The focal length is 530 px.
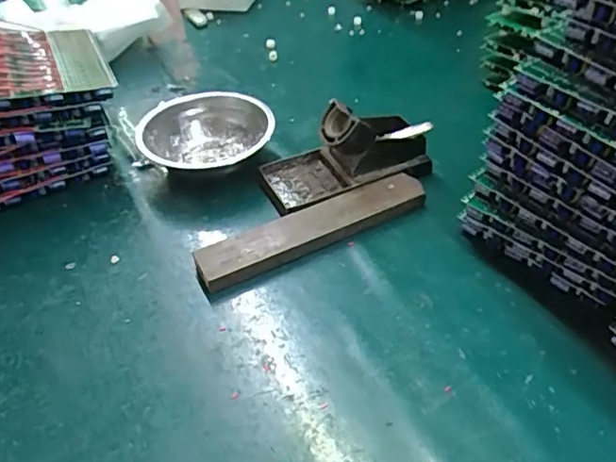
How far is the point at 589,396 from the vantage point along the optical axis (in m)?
0.33

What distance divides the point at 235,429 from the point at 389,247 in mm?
190

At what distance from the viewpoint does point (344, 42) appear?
2.314 feet

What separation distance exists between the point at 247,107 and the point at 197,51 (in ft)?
0.82

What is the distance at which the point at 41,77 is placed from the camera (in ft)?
1.49

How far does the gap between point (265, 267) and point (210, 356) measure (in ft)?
0.28

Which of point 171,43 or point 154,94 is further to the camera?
point 171,43

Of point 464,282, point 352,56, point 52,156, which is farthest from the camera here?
point 352,56

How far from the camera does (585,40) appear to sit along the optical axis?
0.33 meters

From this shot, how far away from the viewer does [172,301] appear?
0.39 metres

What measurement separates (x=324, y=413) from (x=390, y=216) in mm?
186

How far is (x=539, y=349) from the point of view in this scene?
35.9 cm

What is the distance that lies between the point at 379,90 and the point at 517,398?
1.314 feet

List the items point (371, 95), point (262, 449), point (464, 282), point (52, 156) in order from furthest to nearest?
point (371, 95), point (52, 156), point (464, 282), point (262, 449)

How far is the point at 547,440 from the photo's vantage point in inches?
12.34

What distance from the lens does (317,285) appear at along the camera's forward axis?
1.332ft

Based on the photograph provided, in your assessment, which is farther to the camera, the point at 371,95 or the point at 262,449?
the point at 371,95

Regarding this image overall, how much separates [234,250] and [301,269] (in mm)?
55

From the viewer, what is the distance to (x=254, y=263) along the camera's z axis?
0.41m

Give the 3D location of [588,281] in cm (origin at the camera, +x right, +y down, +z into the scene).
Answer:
(19.7, 3.5, 37.1)

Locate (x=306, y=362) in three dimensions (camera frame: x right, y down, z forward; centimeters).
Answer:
(-0.1, 8.9, 35.8)

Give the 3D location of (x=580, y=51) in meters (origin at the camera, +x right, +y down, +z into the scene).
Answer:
(0.173, -0.114, 0.336)

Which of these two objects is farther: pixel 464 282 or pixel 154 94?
pixel 154 94
